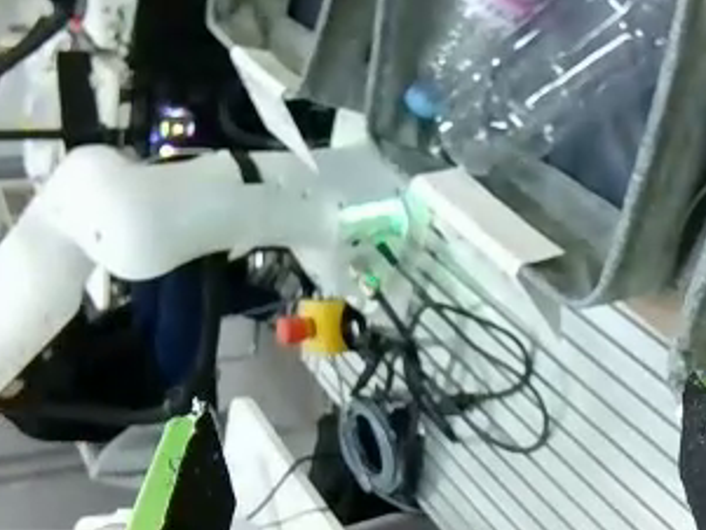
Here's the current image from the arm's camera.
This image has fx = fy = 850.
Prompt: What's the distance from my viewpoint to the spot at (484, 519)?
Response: 97.6 cm

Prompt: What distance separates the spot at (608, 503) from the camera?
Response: 79.0 cm

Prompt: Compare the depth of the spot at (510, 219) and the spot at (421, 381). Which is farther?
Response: The spot at (421, 381)

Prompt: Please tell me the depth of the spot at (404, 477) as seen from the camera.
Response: 105.9 cm

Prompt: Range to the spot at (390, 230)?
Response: 97.5 cm

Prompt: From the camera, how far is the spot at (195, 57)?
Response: 188.4 cm

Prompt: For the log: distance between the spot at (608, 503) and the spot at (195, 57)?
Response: 143.6 cm

